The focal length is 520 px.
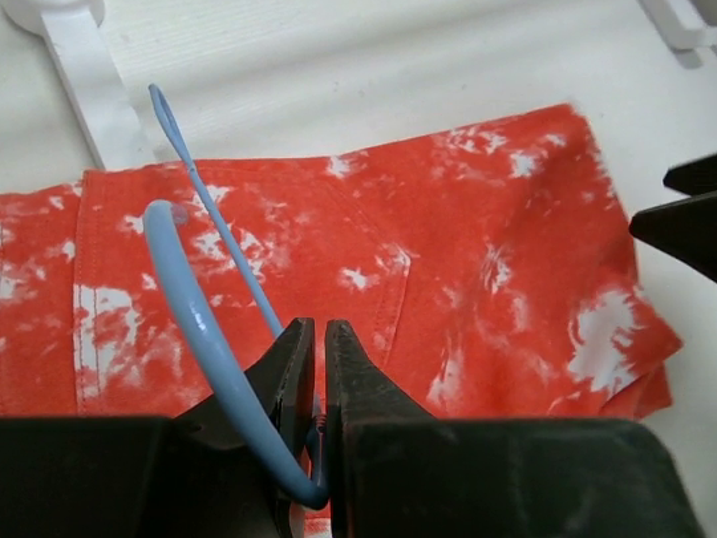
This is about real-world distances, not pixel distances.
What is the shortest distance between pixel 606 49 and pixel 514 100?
126 millimetres

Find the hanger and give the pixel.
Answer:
(181, 278)

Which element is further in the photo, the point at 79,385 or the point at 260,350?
the point at 260,350

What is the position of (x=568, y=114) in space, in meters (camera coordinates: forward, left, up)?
(0.362, -0.145, 0.106)

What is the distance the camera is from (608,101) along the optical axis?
1.458 ft

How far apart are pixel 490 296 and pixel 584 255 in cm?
7.5

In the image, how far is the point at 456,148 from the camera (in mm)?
334

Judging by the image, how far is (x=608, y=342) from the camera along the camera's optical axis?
12.43 inches

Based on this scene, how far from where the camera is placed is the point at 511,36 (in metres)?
0.439

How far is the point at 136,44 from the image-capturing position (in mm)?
340

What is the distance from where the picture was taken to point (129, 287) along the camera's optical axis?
0.242 m

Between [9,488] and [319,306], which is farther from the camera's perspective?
[319,306]

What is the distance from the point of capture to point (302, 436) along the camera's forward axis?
0.102 m

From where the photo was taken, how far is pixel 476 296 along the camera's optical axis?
30.0 centimetres

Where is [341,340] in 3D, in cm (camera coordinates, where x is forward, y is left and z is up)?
(12.1, 0.4, -1.7)

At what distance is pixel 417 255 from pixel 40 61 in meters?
0.264

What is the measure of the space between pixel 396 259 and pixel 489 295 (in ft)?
0.197

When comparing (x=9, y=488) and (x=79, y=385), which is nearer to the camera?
(x=9, y=488)
